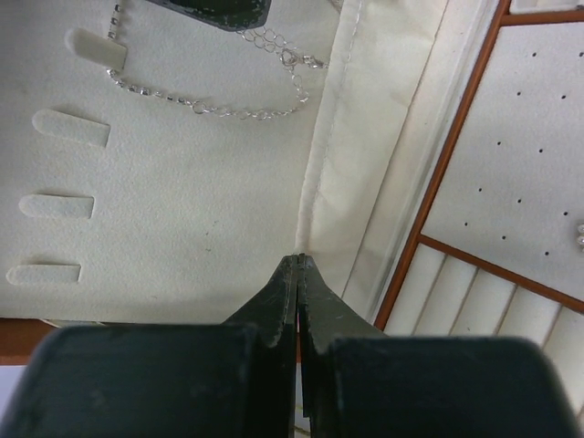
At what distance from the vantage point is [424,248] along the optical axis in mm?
153

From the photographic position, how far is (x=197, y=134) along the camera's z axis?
13.2cm

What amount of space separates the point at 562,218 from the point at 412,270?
58 mm

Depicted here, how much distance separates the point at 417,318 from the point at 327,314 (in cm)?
8.2

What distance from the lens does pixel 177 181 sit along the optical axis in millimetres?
134

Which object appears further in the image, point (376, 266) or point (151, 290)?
point (376, 266)

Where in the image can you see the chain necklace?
[228, 112]

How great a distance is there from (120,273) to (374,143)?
0.119 meters

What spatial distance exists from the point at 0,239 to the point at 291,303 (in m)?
0.098

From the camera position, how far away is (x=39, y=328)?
0.125 meters

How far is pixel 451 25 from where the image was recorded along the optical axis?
0.153 meters

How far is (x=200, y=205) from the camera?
140 mm

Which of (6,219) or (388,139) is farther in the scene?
(388,139)

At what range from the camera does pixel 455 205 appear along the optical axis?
14.4cm

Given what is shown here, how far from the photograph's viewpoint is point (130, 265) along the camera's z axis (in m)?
0.135

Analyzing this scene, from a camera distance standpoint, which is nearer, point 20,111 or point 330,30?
point 20,111

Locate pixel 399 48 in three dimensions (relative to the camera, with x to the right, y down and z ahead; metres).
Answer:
(0.044, -0.074, 0.153)

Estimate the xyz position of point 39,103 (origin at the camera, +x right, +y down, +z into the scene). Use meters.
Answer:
(-0.079, -0.036, 0.108)
